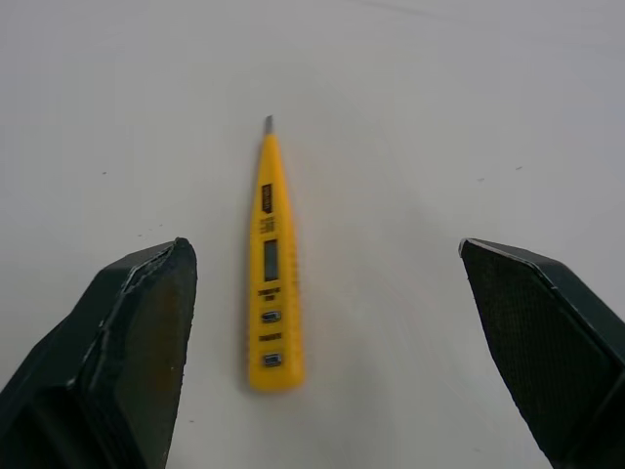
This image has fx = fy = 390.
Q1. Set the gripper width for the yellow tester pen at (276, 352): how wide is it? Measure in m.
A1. Approx. 0.017 meters.

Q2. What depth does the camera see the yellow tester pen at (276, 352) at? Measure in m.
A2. Approx. 0.127 meters.

